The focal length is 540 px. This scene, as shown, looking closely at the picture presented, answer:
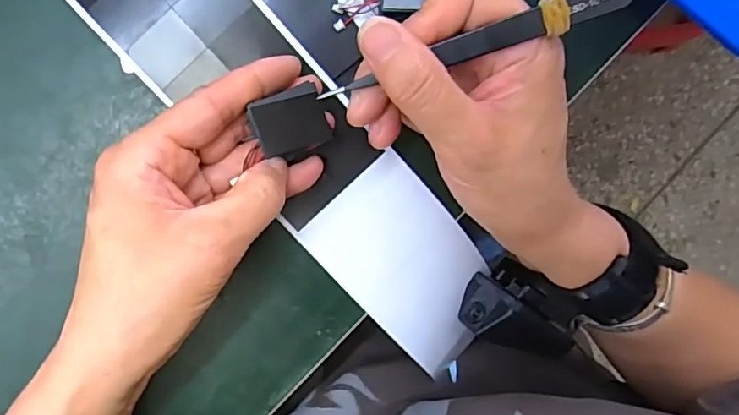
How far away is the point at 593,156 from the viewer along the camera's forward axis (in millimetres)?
1086

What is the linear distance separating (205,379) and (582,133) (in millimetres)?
989

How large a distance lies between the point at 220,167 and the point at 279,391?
0.403 ft

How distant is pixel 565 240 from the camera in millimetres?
242

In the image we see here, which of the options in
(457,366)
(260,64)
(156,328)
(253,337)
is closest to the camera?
(156,328)

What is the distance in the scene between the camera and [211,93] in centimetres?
21.5

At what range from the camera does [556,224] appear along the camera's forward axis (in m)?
0.238

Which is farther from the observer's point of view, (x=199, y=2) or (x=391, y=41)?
(x=199, y=2)

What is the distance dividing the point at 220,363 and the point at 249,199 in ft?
0.357

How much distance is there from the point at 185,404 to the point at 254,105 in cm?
15.8

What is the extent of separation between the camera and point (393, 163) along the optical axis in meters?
0.271

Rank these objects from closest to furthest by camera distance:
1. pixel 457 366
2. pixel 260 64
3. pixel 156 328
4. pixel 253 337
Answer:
1. pixel 156 328
2. pixel 260 64
3. pixel 253 337
4. pixel 457 366

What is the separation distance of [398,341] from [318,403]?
0.063 meters

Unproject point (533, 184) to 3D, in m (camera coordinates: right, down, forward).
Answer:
(0.066, -0.009, 0.222)

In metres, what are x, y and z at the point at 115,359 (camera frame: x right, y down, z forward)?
(-0.094, 0.056, 0.192)

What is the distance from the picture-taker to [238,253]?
0.682ft

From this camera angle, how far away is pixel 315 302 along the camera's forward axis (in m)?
0.276

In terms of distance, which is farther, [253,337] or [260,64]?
[253,337]

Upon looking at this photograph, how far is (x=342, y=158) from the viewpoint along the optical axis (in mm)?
270

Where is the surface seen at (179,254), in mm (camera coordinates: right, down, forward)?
(-71, 17, 195)

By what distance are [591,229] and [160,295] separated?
187mm

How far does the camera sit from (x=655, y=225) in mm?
1128
